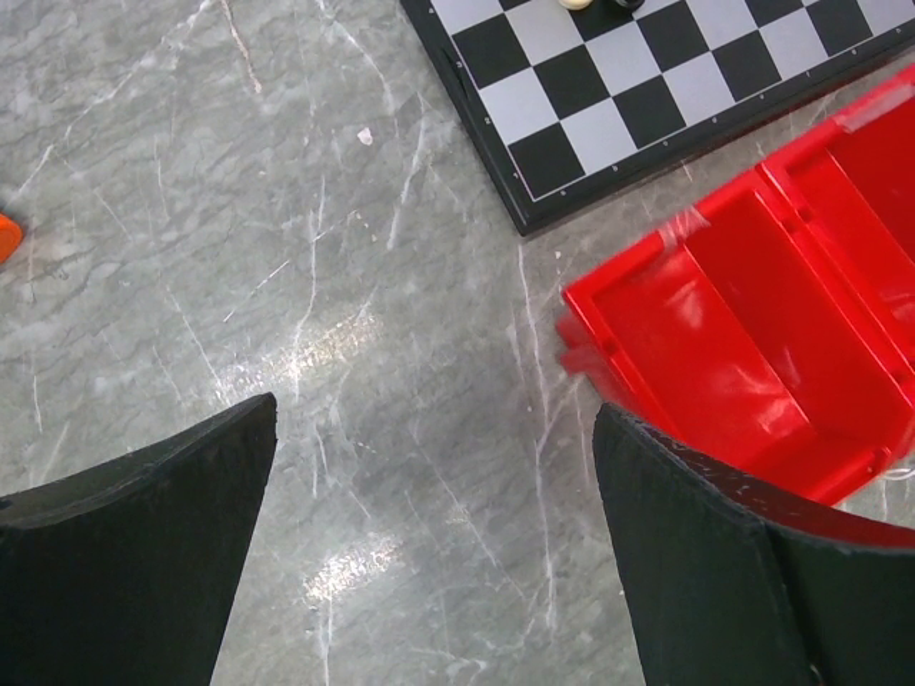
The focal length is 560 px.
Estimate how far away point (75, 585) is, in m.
0.071
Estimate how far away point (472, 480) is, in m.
0.331
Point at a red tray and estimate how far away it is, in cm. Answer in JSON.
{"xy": [751, 327], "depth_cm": 34.1}
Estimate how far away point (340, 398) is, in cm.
32.4
